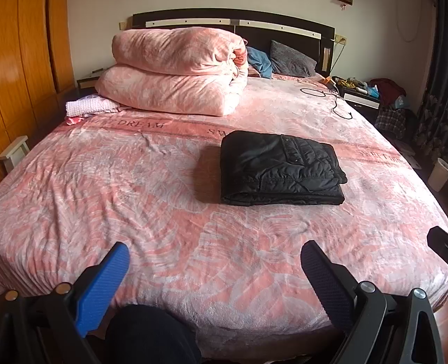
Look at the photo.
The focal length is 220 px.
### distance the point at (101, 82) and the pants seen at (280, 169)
approximately 883 mm

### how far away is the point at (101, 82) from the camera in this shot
approximately 805 mm

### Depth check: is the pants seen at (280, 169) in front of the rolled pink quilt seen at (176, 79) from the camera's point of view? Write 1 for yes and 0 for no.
1

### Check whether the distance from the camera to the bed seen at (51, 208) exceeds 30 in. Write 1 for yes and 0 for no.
0

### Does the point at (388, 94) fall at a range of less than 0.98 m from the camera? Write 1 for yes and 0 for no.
0

